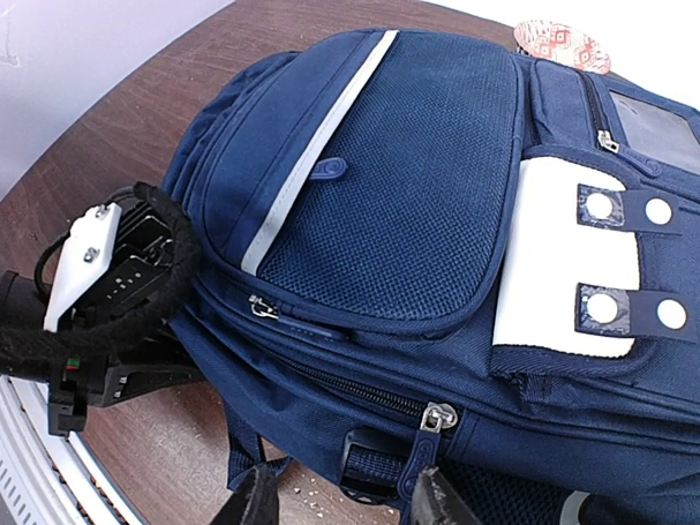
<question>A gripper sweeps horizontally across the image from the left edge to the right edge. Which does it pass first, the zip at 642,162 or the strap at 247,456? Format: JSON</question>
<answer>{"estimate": "the strap"}</answer>
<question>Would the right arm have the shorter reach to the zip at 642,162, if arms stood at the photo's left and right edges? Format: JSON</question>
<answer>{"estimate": "yes"}</answer>
